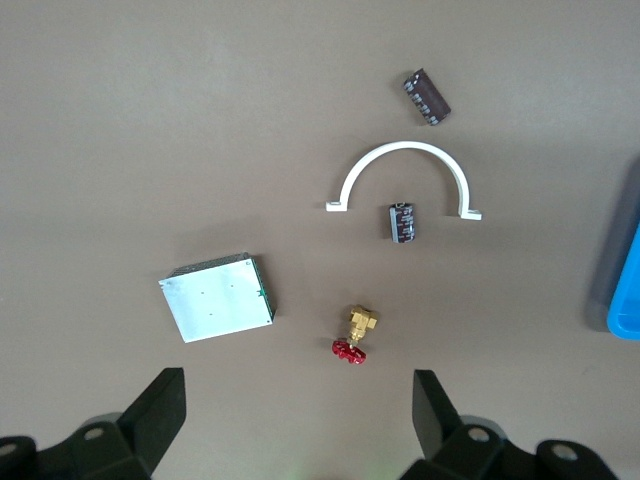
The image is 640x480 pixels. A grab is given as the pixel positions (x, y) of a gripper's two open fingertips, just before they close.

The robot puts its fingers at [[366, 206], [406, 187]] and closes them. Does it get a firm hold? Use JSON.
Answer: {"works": false, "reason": "misses"}

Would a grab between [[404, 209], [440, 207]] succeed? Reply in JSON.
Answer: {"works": false, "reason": "finger_hits_object"}

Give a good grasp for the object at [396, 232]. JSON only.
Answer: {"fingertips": [[382, 223], [417, 218]]}

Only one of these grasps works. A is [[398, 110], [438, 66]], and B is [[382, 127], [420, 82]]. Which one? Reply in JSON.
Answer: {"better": "A", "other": "finger_hits_object"}

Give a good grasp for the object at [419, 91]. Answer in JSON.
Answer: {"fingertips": [[407, 111], [441, 83]]}

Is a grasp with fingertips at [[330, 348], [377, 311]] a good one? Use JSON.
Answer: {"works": true}

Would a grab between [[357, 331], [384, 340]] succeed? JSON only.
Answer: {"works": false, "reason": "finger_hits_object"}

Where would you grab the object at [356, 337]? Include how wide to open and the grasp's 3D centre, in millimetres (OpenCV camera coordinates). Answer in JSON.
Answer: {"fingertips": [[342, 325], [370, 333]], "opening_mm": 42, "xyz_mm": [48, 124, 564]}

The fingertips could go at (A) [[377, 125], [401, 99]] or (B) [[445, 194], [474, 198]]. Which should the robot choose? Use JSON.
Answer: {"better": "B", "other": "misses"}

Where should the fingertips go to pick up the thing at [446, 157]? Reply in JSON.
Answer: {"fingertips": [[407, 155], [410, 133]]}

